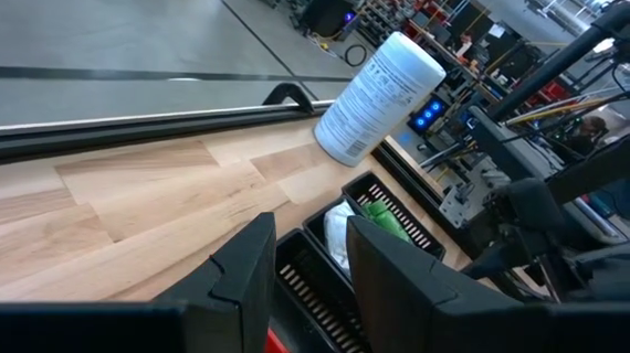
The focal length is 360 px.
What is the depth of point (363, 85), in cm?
57.8
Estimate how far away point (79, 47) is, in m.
2.02
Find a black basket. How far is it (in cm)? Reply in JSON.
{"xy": [366, 189], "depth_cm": 53.1}
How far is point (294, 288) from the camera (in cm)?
35.5
